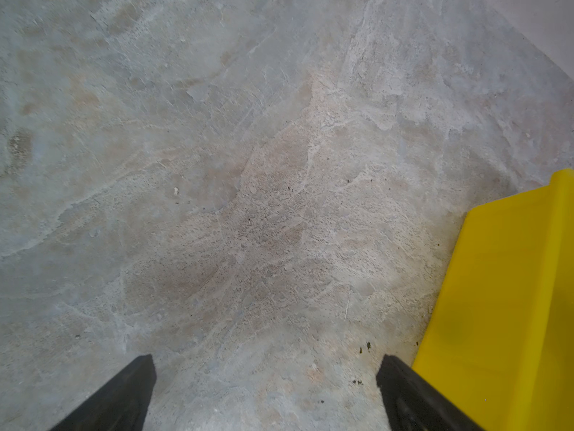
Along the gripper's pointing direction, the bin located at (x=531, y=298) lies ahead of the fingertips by 0.05 m.
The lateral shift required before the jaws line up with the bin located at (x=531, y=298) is 0.16 m to the right.
